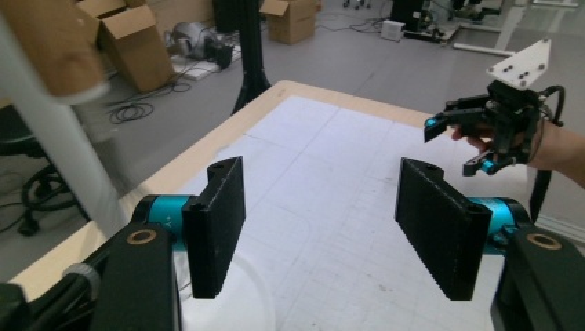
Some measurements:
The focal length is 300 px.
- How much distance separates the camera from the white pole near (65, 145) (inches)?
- 5.7 inches
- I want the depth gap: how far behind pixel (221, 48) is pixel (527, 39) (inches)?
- 27.8 inches
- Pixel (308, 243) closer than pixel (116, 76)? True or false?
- true
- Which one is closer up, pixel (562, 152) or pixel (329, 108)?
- pixel (562, 152)
